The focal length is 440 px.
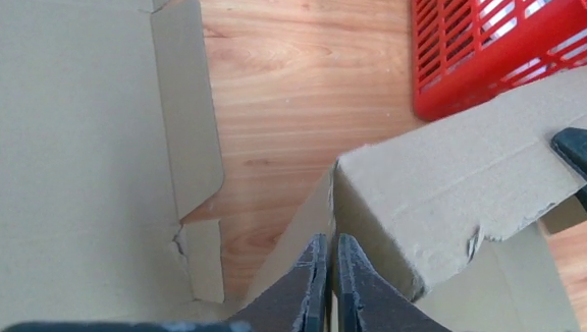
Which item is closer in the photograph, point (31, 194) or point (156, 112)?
point (31, 194)

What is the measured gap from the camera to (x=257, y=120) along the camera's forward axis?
15.74 inches

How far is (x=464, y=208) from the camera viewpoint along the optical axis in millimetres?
169

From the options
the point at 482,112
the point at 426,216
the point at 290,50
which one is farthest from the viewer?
the point at 290,50

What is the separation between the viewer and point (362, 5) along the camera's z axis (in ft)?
1.62

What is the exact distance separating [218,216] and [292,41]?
0.629 feet

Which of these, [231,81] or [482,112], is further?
[231,81]

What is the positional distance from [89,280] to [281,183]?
0.16 metres

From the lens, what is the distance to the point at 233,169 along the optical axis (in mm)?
377

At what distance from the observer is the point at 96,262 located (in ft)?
1.03

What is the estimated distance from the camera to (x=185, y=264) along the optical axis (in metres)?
0.34

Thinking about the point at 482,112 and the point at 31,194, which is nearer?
the point at 482,112

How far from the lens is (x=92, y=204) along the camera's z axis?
1.071 feet

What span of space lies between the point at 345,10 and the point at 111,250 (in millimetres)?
334

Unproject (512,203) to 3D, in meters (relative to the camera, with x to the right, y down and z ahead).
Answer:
(0.090, 0.015, 0.174)

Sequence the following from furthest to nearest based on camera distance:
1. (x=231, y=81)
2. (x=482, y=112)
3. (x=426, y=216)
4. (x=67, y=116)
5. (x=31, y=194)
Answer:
(x=231, y=81) > (x=67, y=116) > (x=31, y=194) > (x=482, y=112) > (x=426, y=216)

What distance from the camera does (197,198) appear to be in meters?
0.33

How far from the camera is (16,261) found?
0.981 feet

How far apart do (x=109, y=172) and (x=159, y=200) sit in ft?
0.13

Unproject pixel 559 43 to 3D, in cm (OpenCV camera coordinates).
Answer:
(19.0, -8.8, 30.0)

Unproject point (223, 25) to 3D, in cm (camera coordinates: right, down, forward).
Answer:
(-6.2, -12.7, 41.7)

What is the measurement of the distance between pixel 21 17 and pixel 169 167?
0.498ft
